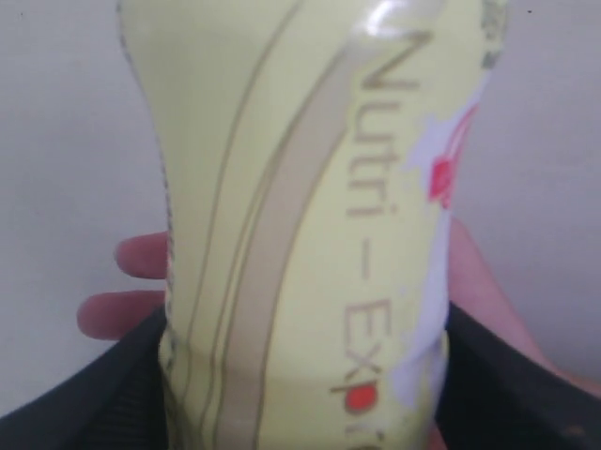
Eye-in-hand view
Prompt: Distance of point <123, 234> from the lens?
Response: Approx. 30.4 cm

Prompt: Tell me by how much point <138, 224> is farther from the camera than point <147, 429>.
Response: Approx. 23.6 cm

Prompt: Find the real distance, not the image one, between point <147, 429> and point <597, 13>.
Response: Approx. 26.1 cm

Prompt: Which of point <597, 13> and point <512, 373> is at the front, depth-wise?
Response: Point <512, 373>

